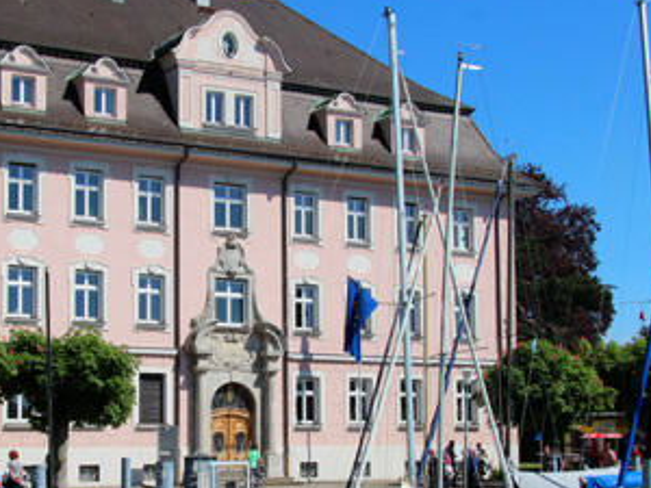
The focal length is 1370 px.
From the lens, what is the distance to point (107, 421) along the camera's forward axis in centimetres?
3979

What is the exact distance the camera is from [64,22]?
47.6 metres

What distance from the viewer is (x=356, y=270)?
50.5 m

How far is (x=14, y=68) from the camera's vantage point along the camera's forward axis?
4365cm

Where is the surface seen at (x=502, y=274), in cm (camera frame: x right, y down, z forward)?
(706, 123, 5512)

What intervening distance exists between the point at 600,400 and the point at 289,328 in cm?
1203

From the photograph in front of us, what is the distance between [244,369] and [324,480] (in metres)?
4.91

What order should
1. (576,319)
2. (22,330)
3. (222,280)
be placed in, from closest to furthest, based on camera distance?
(22,330)
(222,280)
(576,319)

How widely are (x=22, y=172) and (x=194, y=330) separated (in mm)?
7889

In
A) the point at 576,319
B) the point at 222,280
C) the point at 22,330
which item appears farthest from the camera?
the point at 576,319

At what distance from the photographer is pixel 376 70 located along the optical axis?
5506 cm

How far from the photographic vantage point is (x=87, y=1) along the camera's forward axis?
49849mm

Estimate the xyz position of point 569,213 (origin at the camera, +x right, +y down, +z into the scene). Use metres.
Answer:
(12.87, -1.58, 73.11)

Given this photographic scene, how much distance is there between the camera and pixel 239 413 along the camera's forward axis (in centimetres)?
4716

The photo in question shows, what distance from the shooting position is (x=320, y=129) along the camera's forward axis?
50671 millimetres

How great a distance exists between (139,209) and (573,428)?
18451 millimetres

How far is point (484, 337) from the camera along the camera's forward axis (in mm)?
53501

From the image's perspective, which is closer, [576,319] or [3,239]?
[3,239]

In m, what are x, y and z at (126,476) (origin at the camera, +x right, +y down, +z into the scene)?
(-4.39, 5.13, 29.87)

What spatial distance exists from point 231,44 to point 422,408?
584 inches

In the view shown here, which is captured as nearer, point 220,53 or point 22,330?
point 22,330

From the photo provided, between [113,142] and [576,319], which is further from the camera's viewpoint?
[576,319]

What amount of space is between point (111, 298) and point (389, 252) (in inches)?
444
